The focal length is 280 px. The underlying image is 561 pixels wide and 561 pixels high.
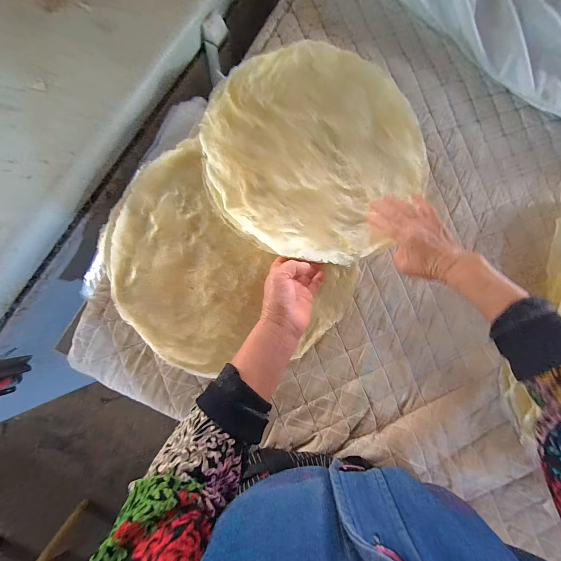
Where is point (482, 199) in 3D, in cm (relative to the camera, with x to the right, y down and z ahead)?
(37.9, -15.1, 50.9)

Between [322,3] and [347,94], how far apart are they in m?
0.204

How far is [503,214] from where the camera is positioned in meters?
0.507

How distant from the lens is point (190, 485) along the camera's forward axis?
10.02 inches

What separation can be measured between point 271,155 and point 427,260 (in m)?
0.287

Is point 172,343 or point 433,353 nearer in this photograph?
point 172,343

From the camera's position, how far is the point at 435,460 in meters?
0.419

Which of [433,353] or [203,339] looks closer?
[203,339]

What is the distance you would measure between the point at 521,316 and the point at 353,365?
228 mm

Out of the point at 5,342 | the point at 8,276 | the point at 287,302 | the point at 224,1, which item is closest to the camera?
the point at 287,302

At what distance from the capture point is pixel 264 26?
50.2 cm

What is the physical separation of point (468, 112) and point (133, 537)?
76.2 centimetres

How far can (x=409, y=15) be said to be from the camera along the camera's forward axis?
1.713 ft

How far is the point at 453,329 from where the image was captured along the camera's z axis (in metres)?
0.474

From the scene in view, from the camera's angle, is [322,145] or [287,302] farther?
[322,145]

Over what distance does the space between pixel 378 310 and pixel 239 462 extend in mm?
303

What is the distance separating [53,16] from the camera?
1.411ft

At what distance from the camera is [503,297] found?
1.086ft

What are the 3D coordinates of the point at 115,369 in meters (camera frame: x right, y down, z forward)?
(-0.239, 0.129, 0.402)

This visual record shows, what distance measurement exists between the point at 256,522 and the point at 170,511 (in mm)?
80

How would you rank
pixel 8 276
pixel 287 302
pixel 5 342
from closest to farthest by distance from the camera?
pixel 287 302 < pixel 8 276 < pixel 5 342

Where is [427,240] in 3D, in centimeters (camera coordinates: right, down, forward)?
(20.9, -5.7, 38.7)

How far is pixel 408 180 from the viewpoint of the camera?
0.469m
